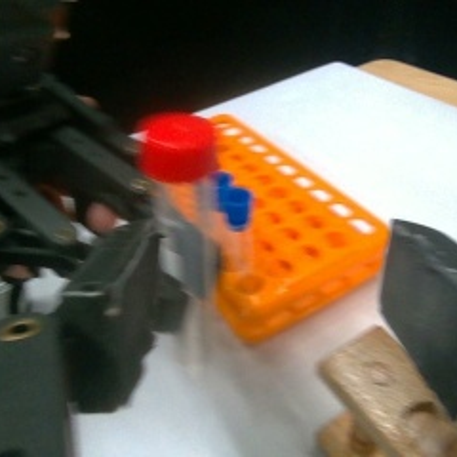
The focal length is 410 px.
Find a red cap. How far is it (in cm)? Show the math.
Pixel: (178, 145)
Edge pixels: (141, 147), (214, 147)
Span in pixels = 214 - 141 = 73 px
True span ≈ 1.9 cm
Distance = focal length · true span / span in pixels = 410 · 1.9 / 73 = 10.7 cm
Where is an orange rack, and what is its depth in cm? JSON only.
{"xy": [318, 235], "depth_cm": 28.4}
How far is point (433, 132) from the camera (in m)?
0.448
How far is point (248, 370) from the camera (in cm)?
26.7
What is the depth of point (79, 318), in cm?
7.1
